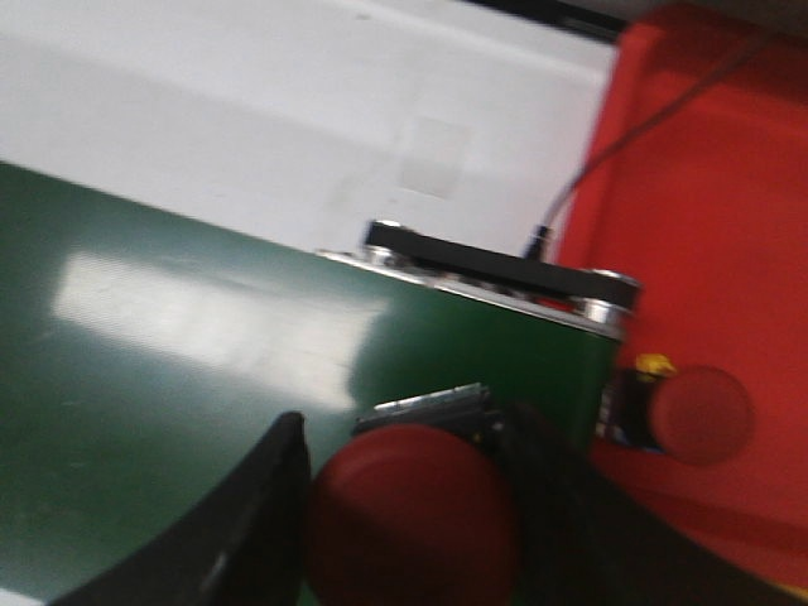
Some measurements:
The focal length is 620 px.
Prompt: Poking the round red button cap at 700,413 so it moves toward the image's vertical centre line: left or right side?
Response: right

Prompt: Which half of the photo should I crop off to keep the part of the red tray at 697,211, left or right?
Response: left

